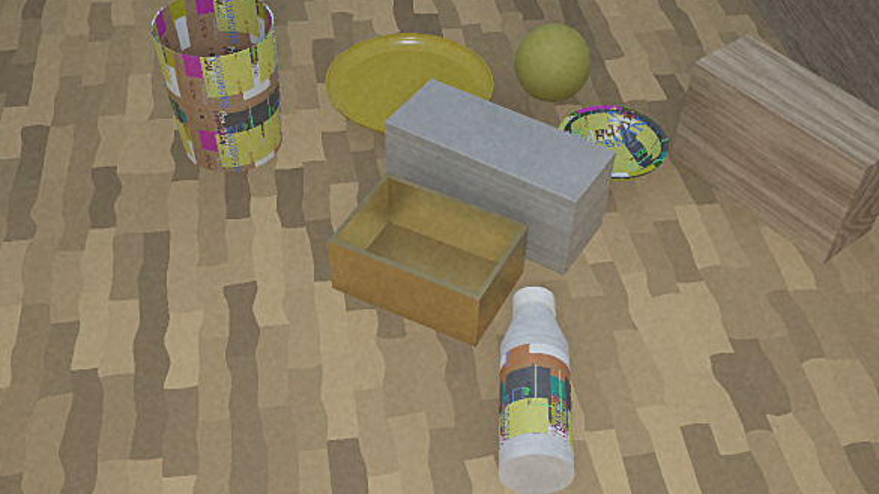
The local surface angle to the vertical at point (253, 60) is 1 deg.
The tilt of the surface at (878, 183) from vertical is 0 deg.
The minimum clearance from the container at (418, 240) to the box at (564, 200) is 1.3 cm.
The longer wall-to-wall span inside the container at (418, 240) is 10.9 cm.
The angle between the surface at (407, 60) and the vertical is 90 deg.
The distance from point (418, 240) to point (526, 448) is 22.6 cm.
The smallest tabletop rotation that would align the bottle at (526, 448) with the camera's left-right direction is 87 deg.
